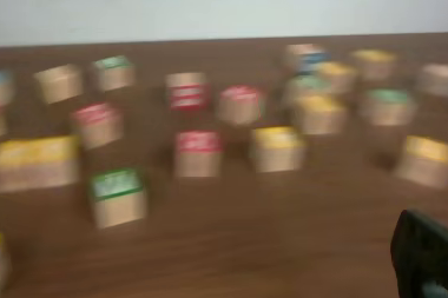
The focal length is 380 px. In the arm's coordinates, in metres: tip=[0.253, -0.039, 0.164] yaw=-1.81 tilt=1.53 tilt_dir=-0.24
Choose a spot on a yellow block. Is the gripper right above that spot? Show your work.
Yellow block: pixel (425, 147)
Spot straight below the gripper: below the image
Offset right in the image ≈ 0.244 m
Offset up in the image ≈ 0.241 m
Image right, in the arm's axes = (cos(yaw), sin(yaw)) = (cos(-1.81), sin(-1.81)) = (-0.237, -0.972)
Image up, in the arm's axes = (-sin(yaw), cos(yaw)) = (0.972, -0.237)
Move = offset right * image right + offset up * image up = 0.244 * (-0.237, -0.972) + 0.241 * (0.972, -0.237) = (0.176, -0.294) m
Target = tip + move = (0.253, -0.039) + (0.176, -0.294) = (0.429, -0.333) m
Length of the move = sqrt(0.176^2 + (-0.294)^2) = 0.343 m
Lined up (within 0.02 m)? 0.343 >= 0.02, so no
